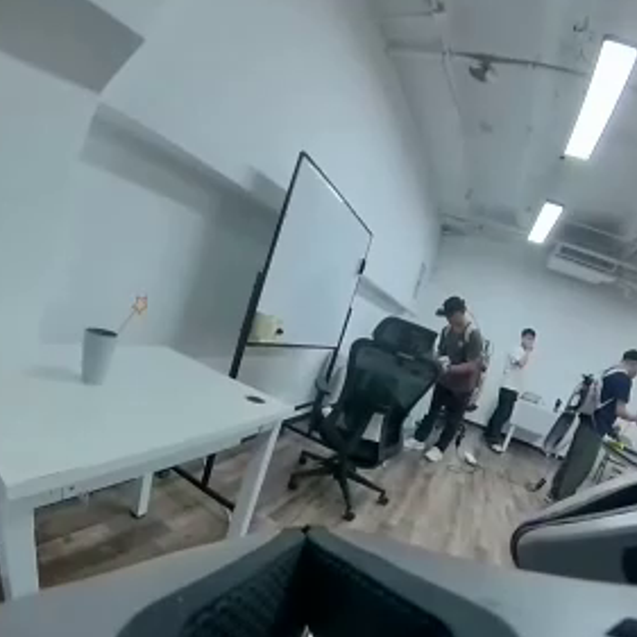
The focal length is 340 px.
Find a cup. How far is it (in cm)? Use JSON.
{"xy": [98, 343], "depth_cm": 69.5}
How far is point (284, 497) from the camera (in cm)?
182.3
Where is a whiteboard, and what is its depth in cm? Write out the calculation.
Pixel: (320, 245)
Edge pixels: (289, 346), (337, 192)
Size in the image = sqrt((337 - 289)**2 + (346 - 192)**2) = 161 px
Physical size ~ 87.0 cm
Depth = focal length * physical size / size in the image = 340 * 87.0 / 161 = 183.7 cm
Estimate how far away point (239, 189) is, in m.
1.371
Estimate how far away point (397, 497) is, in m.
2.200
